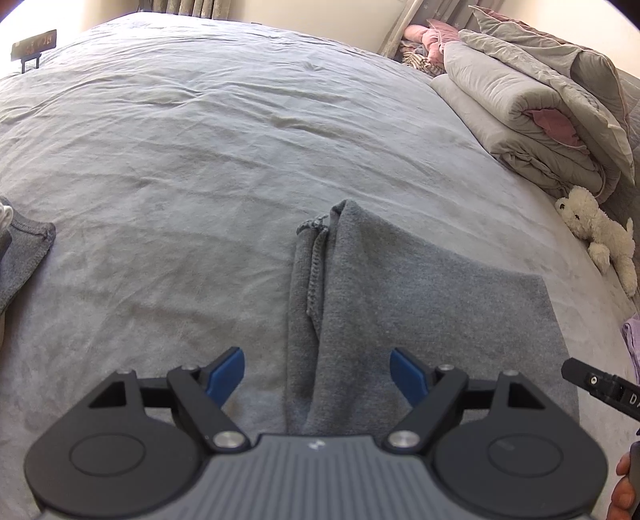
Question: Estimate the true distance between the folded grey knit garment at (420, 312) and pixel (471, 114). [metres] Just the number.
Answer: 0.777

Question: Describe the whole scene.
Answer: A folded grey garment lies on a bed covered with a wrinkled grey sheet, with a black and blue gripper in the foreground and part of another grey item at the left edge. On the right are folded bedding, a cream plush toy, and a hand partly in view at the lower edge. Curtains and a pale wall can be seen at the back.

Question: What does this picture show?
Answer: A black gripper with blue-tipped fingers is in front of a folded grey garment lying on a bed with a grey sheet.

